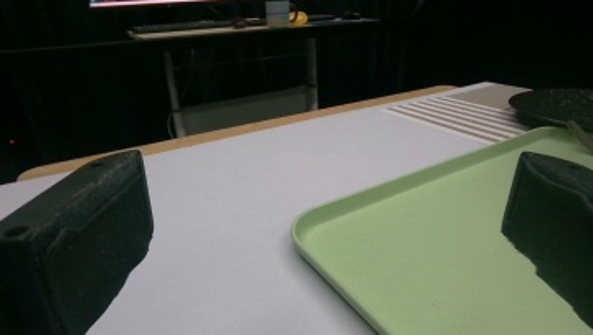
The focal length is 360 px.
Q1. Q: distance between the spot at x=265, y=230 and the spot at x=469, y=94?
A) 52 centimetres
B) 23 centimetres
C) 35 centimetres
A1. A

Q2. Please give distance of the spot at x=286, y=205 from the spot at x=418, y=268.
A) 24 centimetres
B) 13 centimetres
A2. B

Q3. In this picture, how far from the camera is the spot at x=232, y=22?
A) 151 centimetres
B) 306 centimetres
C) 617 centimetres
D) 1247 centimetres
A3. A

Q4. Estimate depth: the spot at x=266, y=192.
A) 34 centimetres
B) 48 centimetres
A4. A

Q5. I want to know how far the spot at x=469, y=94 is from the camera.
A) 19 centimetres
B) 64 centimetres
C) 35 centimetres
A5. B

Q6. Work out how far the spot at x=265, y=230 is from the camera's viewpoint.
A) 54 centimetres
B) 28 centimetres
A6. B

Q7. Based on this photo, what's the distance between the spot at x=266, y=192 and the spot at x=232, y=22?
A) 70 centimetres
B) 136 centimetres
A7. B

